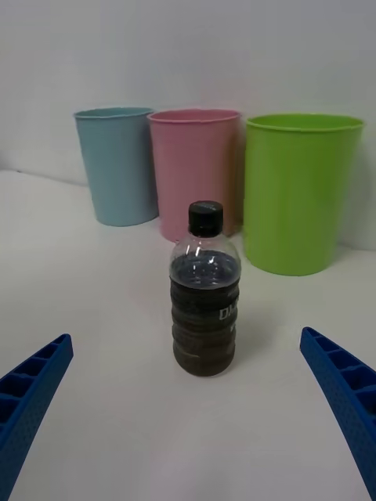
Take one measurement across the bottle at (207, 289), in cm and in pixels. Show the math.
True size ≈ 6.4 cm
Endpoints: (170, 289), (238, 289)
Size in the image = 238 - 170 = 68 px
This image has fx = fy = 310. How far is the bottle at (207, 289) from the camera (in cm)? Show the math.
Distance from the camera = focal length * true size / size in the image = 310 * 6.4 / 68 = 29.2 cm
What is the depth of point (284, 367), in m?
0.336
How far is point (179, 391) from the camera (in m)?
0.314
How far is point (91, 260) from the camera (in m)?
0.544
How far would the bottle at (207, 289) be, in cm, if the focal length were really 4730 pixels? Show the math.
Distance from the camera = focal length * true size / size in the image = 4730 * 6.4 / 68 = 445.2 cm
